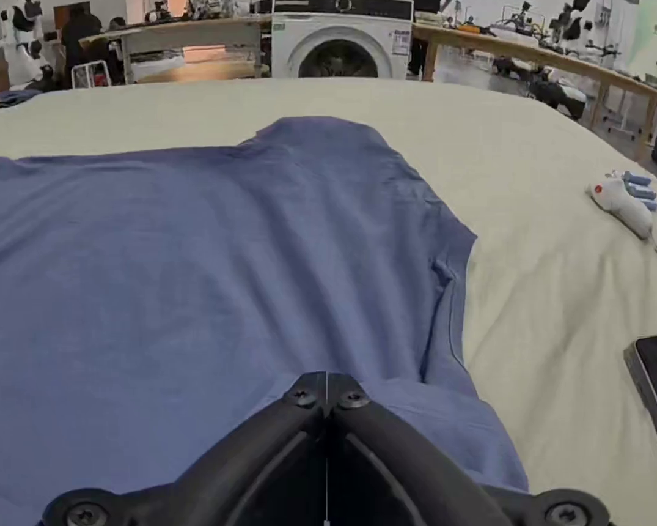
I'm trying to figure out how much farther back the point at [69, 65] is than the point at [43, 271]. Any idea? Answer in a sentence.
Relative to the camera, the point at [69, 65] is deeper than the point at [43, 271] by 2.120 m.
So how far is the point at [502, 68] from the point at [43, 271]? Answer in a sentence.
The real-world distance between the point at [502, 68] and the point at [43, 271] is approximately 7.089 m.
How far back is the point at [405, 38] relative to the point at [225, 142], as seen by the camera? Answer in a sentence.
With the point at [225, 142] set to zero depth, the point at [405, 38] sits at 0.735 m.
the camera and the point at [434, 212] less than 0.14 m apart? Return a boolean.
false
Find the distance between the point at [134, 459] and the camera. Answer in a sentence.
The distance between the lens and the point at [134, 459] is 0.165 m.
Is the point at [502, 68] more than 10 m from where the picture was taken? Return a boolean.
false
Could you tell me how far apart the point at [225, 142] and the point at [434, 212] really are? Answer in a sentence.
In the real scene, the point at [225, 142] and the point at [434, 212] are separated by 0.335 m, point to point.
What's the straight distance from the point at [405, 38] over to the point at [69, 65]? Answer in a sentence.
The real-world distance between the point at [405, 38] and the point at [69, 65] is approximately 3.239 m.
